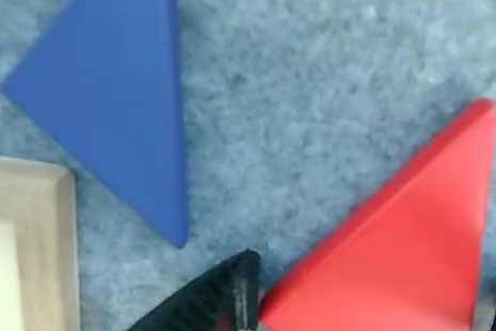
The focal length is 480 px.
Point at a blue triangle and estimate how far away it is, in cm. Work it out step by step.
Position in the image: (98, 81)
Opposite edges: (6, 92), (179, 83)
Apparent span = sqrt((179 - 6)**2 + (92 - 83)**2) = 173 px
True span ~ 3.3 cm
Distance from the camera = focal length * true span / apparent span = 480 * 3.3 / 173 = 9.2 cm
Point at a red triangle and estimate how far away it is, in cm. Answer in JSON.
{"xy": [376, 306], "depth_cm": 11.0}
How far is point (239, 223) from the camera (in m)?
0.111
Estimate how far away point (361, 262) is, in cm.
10.5
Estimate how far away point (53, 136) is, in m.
0.094
